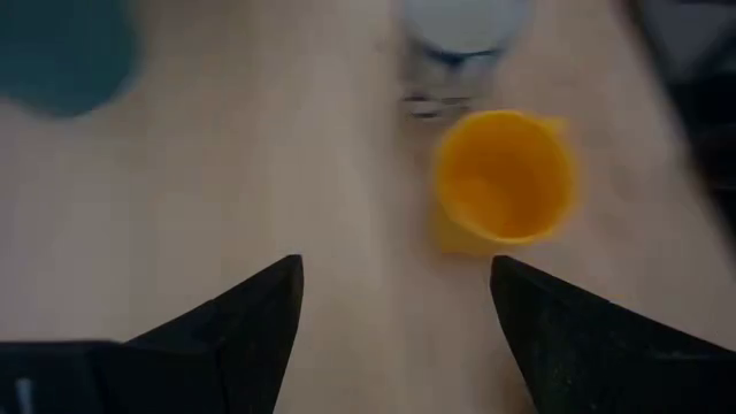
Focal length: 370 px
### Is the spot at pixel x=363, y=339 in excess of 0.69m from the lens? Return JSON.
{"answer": false}

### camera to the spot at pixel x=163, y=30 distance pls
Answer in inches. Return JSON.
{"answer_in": 14.8}

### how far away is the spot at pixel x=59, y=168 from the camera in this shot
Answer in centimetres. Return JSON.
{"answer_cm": 33.0}

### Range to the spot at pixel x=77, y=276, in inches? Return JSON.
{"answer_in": 11.9}

